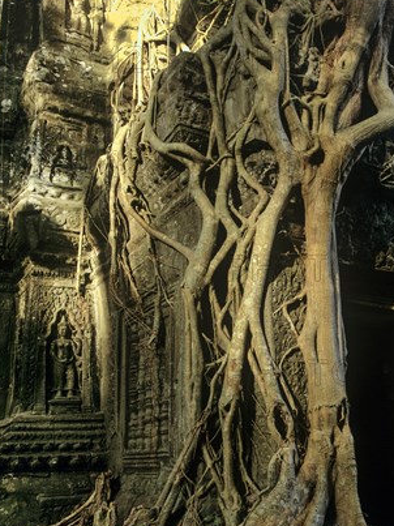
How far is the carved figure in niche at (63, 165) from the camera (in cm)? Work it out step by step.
Edges: (66, 145), (60, 185)
True size ≈ 34.2 cm
Size in the image = √((66 - 60)² + (185 - 145)²) = 40 px
Focal length ≈ 680 px
Distance from the camera = focal length × true size / size in the image = 680 × 34.2 / 40 = 581.4 cm
